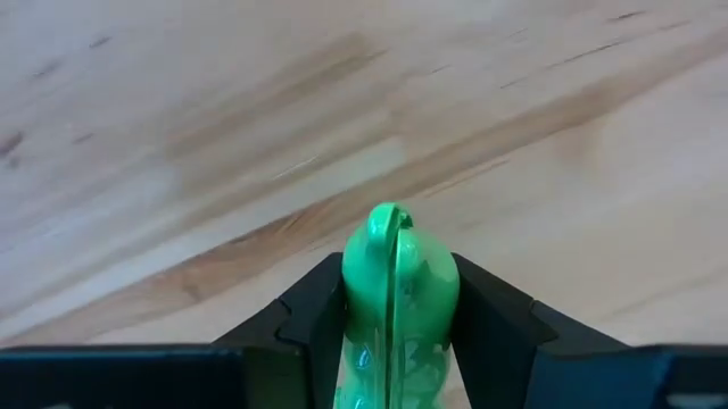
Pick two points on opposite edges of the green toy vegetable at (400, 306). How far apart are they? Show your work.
Real size ≈ 2.5 cm
Opposite edges: (348, 304), (454, 310)
Apparent size = √((454 - 348)² + (310 - 304)²) = 106 px
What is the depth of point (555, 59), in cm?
10.6
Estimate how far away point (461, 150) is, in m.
0.114
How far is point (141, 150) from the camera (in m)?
0.107
